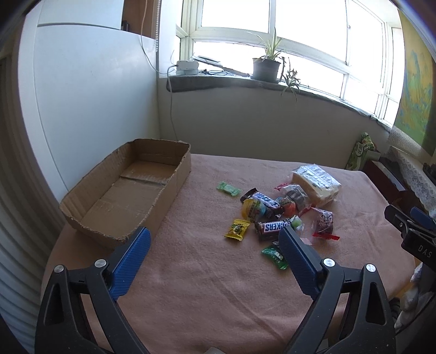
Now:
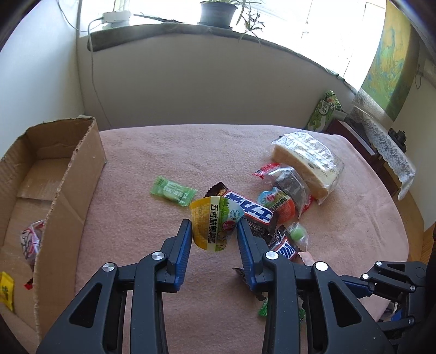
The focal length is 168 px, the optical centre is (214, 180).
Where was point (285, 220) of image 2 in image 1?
[289, 213]
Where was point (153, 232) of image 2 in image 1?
[215, 204]
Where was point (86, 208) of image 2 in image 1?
[179, 188]
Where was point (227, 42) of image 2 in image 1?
[273, 94]
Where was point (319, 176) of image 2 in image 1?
[317, 191]
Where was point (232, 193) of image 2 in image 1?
[259, 193]
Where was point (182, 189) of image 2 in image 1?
[234, 188]
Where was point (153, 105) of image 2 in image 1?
[217, 142]
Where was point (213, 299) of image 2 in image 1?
[238, 238]
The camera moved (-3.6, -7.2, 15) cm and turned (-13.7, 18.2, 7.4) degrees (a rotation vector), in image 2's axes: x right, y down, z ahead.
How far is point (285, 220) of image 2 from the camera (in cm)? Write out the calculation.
Same point in image 1: (289, 213)
Lens distortion: too large to triangulate
Estimated depth ≈ 17.4 cm
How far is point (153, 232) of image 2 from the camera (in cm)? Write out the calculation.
Same point in image 1: (215, 204)
Lens distortion: too large to triangulate
Estimated depth ≈ 14.6 cm
